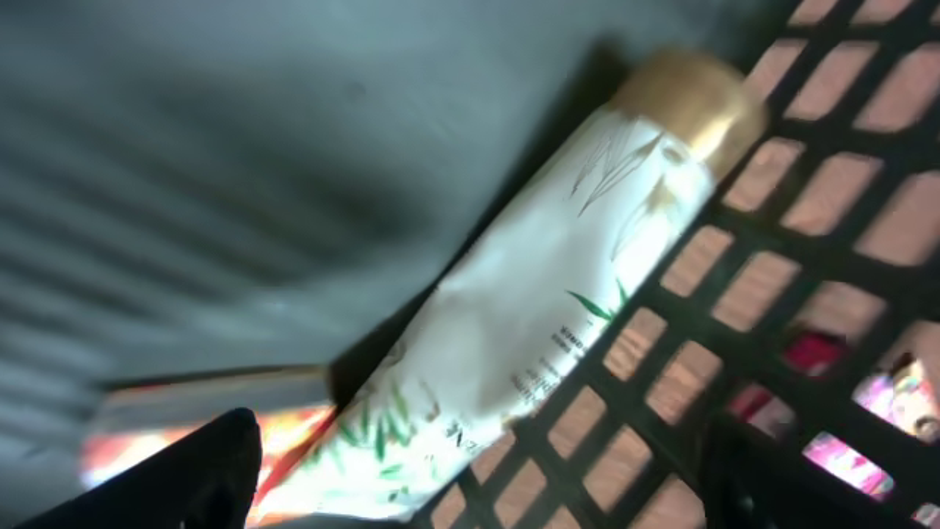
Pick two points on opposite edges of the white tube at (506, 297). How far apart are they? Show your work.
True span ≈ 5.8 cm
Edges: (461, 258), (579, 360)
Span in the image = √((579 - 461)² + (360 - 258)²) = 156 px
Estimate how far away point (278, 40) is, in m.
0.14
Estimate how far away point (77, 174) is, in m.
0.14
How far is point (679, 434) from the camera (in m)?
0.15
